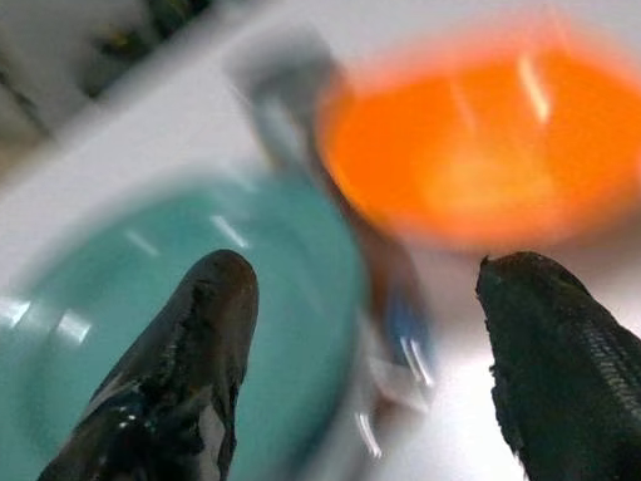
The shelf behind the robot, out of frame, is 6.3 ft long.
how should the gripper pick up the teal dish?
Pinch the rim gently, keep it level

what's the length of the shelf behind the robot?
The shelf is 6.3 ft long.

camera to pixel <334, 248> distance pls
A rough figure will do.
29 centimeters

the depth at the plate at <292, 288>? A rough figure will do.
29 centimeters

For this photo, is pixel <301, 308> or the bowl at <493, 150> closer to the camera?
pixel <301, 308>

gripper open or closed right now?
The gripper is open, with a wide gap between the fingertips.

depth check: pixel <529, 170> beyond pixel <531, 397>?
yep

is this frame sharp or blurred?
It's heavily blurred, most likely from motion.

